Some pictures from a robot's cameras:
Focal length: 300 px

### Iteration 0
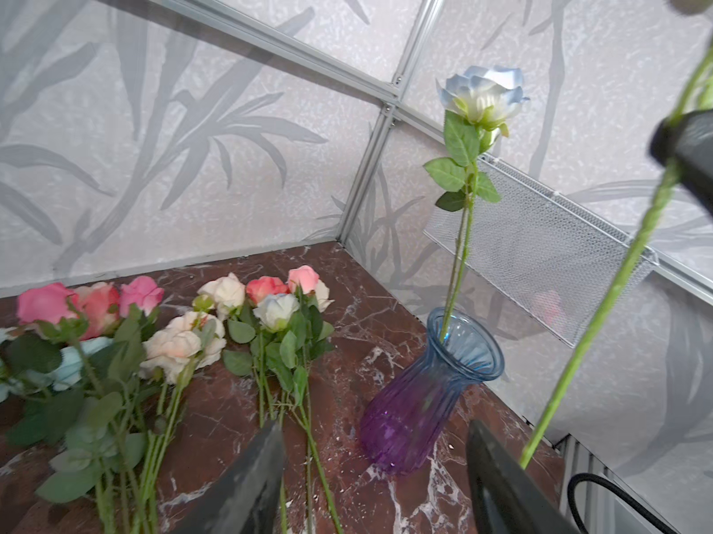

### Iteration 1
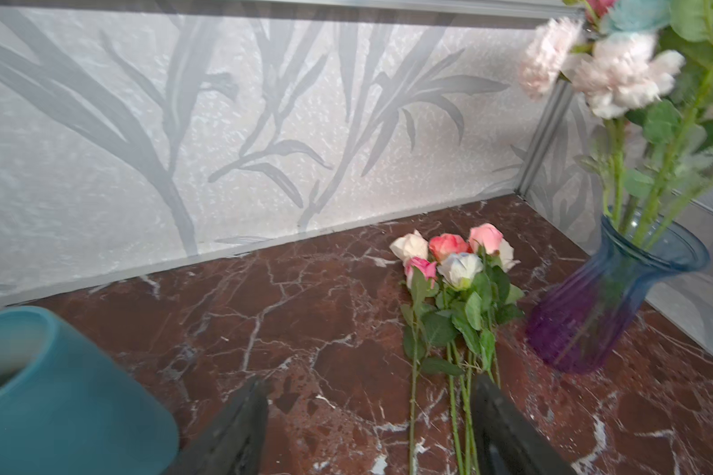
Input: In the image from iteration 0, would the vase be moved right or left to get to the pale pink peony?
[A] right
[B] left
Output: B
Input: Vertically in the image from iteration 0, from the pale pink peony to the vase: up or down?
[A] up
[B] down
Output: B
